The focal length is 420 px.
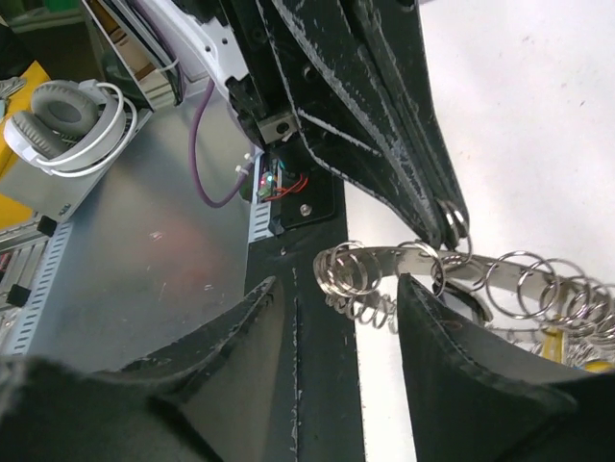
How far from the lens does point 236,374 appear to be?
8.4cm

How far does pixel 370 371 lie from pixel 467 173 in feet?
0.744

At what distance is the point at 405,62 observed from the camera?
0.433 ft

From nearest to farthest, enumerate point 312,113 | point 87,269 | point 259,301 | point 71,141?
point 259,301 → point 312,113 → point 87,269 → point 71,141

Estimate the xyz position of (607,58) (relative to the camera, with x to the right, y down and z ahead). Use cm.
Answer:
(33.1, -19.0, 42.7)

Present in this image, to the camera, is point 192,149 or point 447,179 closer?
point 447,179

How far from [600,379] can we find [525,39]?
575mm

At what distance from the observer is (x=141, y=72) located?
0.742 m

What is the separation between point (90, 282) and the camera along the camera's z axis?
60.0 cm

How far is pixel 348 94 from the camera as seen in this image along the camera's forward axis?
13.2 cm

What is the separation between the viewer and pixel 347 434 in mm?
347

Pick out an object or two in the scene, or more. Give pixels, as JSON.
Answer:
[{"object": "keyring", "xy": [511, 278]}]

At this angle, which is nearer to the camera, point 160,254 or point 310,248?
point 310,248

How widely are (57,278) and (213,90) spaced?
0.385 meters

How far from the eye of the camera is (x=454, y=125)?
1.541 ft

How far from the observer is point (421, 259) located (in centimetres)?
14.1

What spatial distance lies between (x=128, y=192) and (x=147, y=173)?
42 mm

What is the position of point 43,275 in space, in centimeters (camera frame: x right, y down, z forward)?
(-39.4, 6.7, 65.5)
